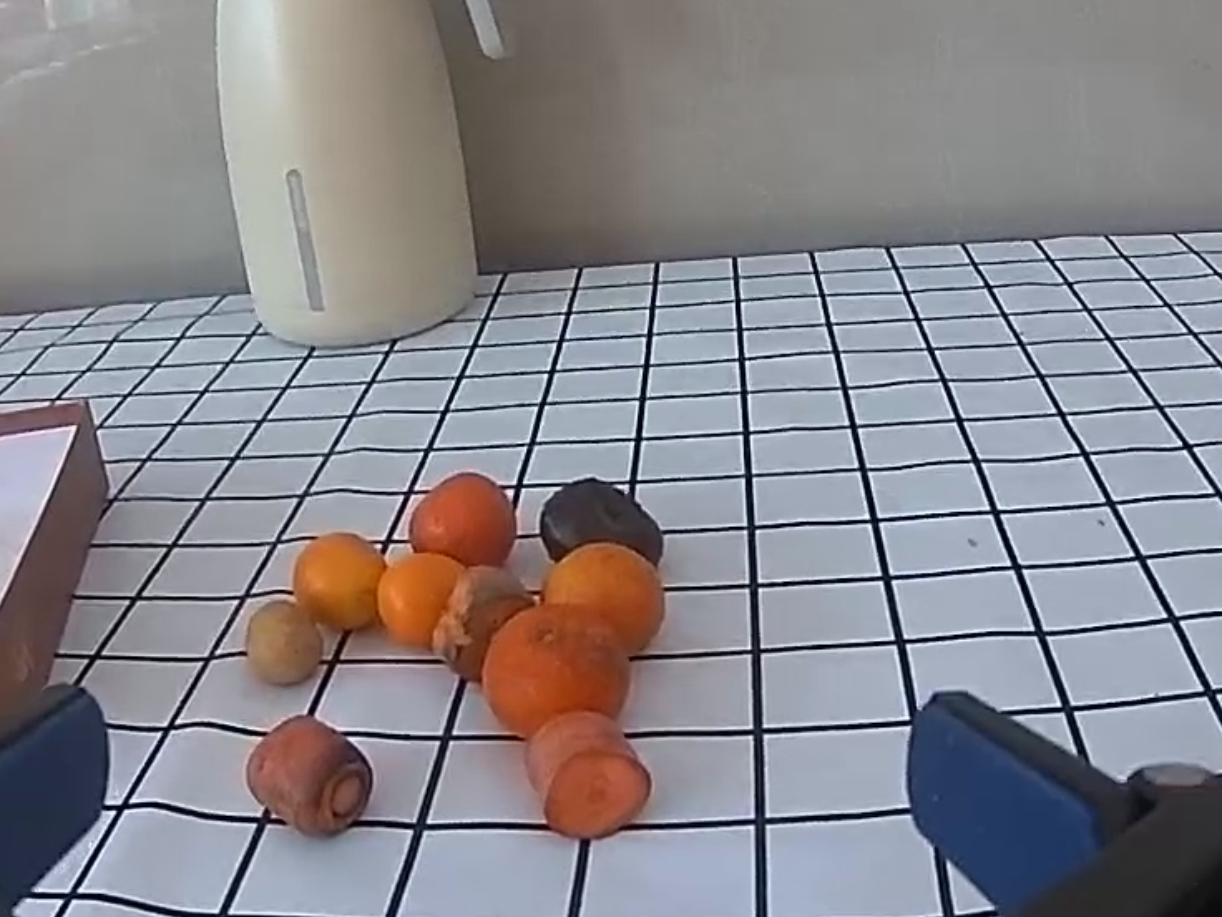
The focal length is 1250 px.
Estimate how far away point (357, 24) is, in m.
0.625
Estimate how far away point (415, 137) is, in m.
0.659
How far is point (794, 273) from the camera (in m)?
0.713
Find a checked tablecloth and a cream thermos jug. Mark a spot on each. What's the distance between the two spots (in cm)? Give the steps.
Checked tablecloth: pixel (1126, 477), depth ≈ 45.1 cm
Cream thermos jug: pixel (346, 112), depth ≈ 63.7 cm
Offset across the image ≈ 37.9 cm
Depth offset = 63.7 - 45.1 = 18.6 cm
Distance = √(offset across the image² + depth offset²) = √(37.9² + 18.6²) = 42.2 cm
